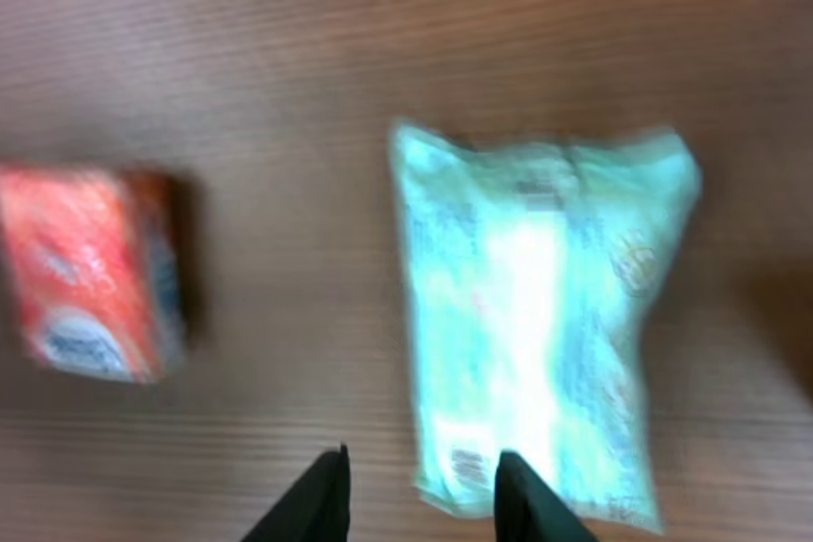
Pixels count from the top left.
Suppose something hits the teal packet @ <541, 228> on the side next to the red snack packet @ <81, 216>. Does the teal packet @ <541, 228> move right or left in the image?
right
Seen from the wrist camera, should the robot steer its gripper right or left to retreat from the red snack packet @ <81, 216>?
right
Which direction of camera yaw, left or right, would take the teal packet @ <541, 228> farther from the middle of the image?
left
